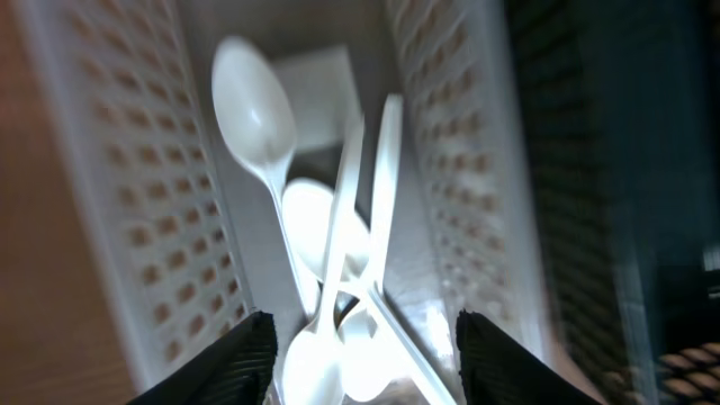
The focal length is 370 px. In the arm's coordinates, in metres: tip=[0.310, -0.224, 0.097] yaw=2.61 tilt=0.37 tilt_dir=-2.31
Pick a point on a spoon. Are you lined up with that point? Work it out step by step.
Spoon: at (253, 113)
Going straight down, the gripper lands at: (346, 251)
Error right in the picture ≈ -0.048 m
Error up in the picture ≈ 0.070 m
Picture right, in the arm's axes = (cos(yaw), sin(yaw)) = (cos(2.61), sin(2.61)) = (-0.862, 0.507)
Picture up, in the arm's axes = (-sin(yaw), cos(yaw)) = (-0.507, -0.862)
Move = error right × picture right + error up × picture up = -0.048 × (-0.862, 0.507) + 0.070 × (-0.507, -0.862) = (0.006, -0.085) m
New position = tip + move = (0.310, -0.224) + (0.006, -0.085) = (0.316, -0.309) m
Distance to move = √(0.006² + (-0.085)²) = 0.085 m
Lined up (within 0.02 m)? 0.085 ≥ 0.02, so no
